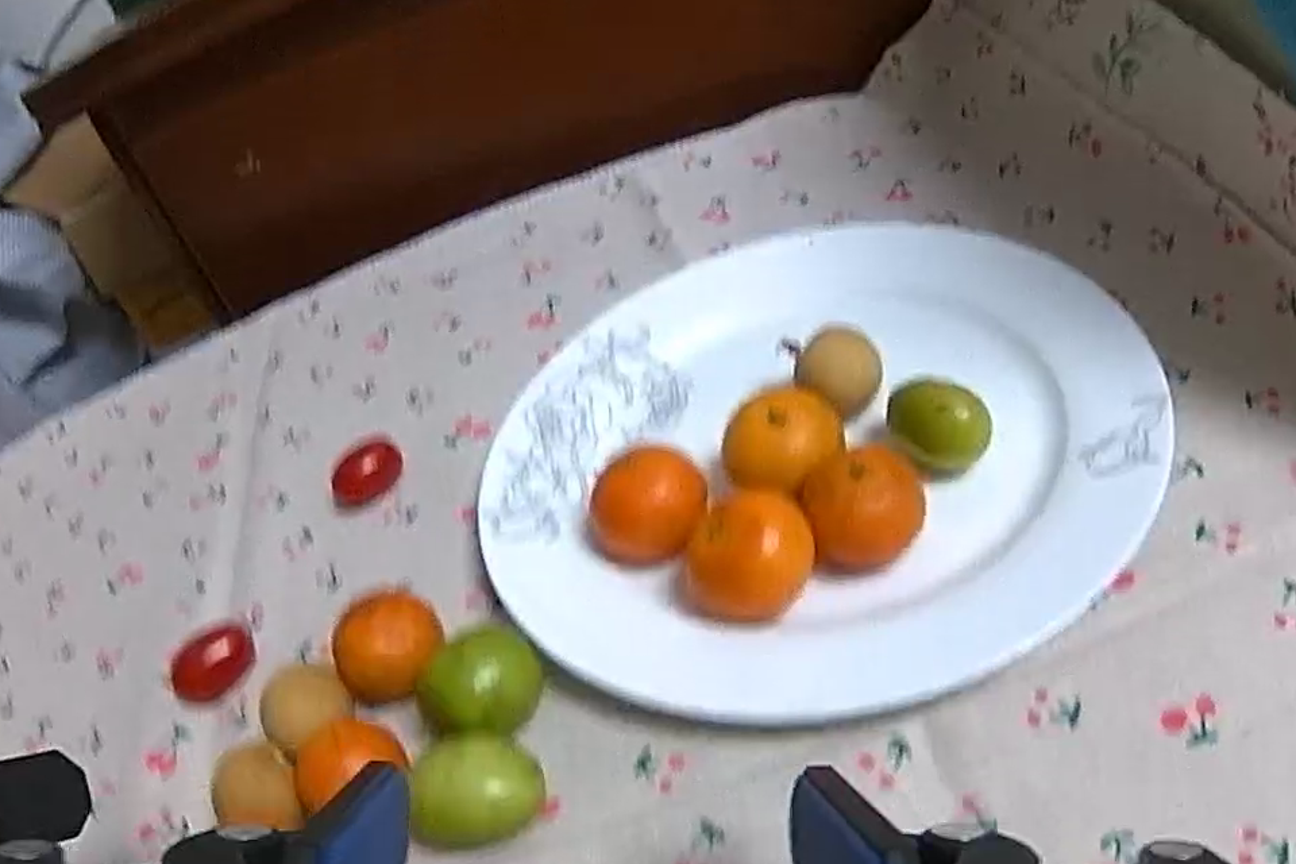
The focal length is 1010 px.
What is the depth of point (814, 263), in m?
0.344
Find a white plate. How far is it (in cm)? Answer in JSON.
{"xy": [1032, 533], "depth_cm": 23.9}
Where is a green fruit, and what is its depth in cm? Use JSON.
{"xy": [477, 789], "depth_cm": 22.9}
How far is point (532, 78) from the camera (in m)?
0.449
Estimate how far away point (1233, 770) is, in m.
0.183
